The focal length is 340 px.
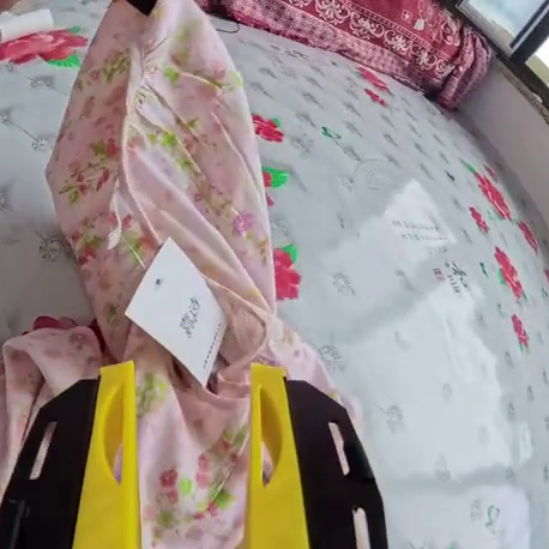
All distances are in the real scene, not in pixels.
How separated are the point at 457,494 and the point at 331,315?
32.6 cm

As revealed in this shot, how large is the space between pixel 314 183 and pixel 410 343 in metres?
0.290

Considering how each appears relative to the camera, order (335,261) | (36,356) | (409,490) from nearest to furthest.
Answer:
1. (36,356)
2. (409,490)
3. (335,261)

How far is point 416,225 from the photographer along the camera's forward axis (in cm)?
67.7

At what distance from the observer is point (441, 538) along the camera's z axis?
0.353m

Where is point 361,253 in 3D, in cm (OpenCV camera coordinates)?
(13.4, -3.6, 53.4)

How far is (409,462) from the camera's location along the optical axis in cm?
38.4

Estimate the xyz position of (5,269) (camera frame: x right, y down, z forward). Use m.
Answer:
(-0.272, -0.024, 0.279)

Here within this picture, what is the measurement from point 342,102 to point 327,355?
0.721 metres

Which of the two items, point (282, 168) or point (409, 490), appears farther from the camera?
point (282, 168)

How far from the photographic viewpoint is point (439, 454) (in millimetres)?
416

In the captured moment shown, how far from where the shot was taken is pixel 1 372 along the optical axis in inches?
7.83

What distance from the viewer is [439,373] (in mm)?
492

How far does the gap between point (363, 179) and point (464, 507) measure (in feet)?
1.912

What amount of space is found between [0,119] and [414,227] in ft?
2.415

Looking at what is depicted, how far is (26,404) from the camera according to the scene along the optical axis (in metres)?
0.181

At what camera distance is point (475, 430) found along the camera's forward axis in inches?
18.95

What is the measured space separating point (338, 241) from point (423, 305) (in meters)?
0.179

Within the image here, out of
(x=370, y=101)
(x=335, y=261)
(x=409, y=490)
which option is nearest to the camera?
(x=409, y=490)

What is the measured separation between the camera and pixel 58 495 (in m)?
0.051

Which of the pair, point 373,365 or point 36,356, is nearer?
point 36,356

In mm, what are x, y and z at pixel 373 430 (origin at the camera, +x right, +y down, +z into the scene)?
(128, 177, 378)
